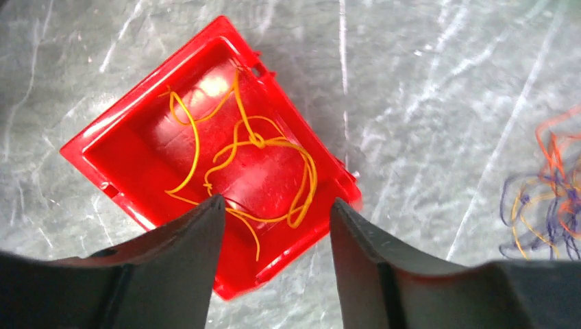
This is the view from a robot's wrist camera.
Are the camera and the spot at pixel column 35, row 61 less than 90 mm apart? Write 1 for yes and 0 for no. 0
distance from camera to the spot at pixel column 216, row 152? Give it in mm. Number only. 252
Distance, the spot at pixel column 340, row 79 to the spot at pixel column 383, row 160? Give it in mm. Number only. 88
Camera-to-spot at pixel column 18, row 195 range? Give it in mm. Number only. 238
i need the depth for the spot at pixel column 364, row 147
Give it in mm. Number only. 277
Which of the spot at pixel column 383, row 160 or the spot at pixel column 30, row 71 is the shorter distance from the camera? spot at pixel column 30, row 71
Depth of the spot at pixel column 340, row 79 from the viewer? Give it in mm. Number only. 256
